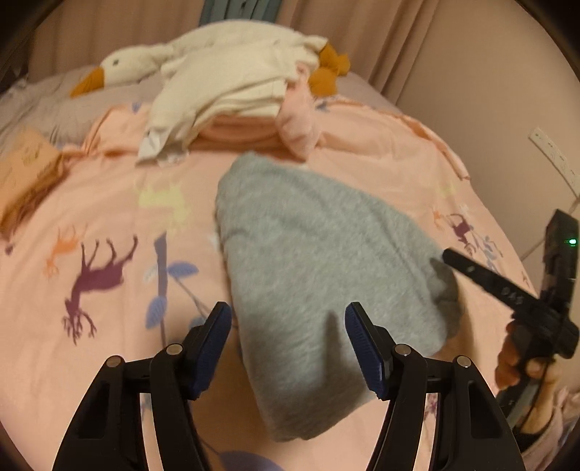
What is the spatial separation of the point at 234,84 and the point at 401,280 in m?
0.310

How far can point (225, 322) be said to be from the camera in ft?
0.339

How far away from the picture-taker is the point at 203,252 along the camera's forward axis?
0.206 metres

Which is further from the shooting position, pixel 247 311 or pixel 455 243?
pixel 455 243

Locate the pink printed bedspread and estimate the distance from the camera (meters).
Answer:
[109, 225], 0.198 meters

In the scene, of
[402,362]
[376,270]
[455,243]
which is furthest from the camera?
[455,243]

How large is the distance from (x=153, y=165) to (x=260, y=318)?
0.276 metres

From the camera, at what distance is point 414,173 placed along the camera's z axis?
449 mm

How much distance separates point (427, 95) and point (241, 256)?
4.865ft

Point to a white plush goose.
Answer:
(123, 71)

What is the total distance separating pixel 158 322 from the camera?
0.518 ft

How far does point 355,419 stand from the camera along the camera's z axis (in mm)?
145

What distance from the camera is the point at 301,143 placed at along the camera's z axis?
1.012 ft

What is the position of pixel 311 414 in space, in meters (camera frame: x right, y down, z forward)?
(0.014, 0.103, 0.111)

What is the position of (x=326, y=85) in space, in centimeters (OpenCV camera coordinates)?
(10.2, -44.3, 47.9)

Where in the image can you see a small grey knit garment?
[312,261]

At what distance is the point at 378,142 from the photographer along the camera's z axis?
42.8 centimetres

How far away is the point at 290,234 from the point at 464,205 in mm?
559

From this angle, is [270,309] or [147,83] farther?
[147,83]

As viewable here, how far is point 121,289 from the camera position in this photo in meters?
0.165
